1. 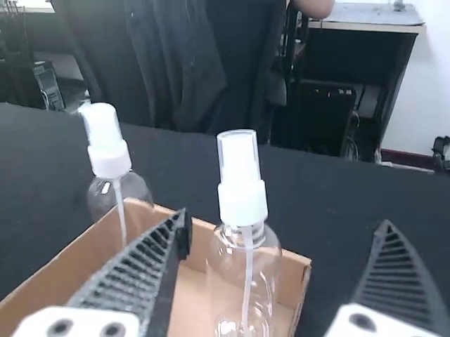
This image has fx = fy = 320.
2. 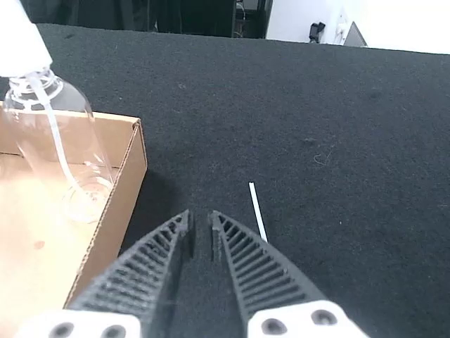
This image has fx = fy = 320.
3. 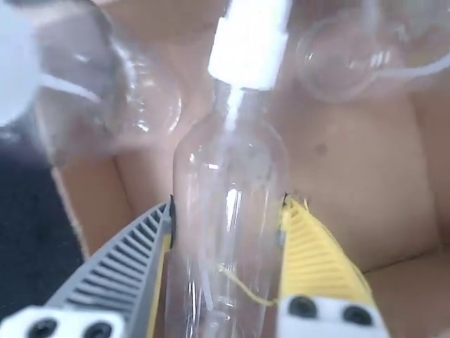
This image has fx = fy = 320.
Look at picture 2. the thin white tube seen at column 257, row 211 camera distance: 258 mm
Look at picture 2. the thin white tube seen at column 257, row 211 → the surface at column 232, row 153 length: 66 mm
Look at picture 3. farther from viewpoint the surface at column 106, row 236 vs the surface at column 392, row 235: The surface at column 392, row 235
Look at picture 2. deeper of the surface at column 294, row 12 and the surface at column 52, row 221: The surface at column 294, row 12
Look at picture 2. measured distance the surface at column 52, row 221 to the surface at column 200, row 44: 288 mm
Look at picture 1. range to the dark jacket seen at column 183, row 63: 605 mm
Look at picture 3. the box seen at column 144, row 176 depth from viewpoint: 170 mm
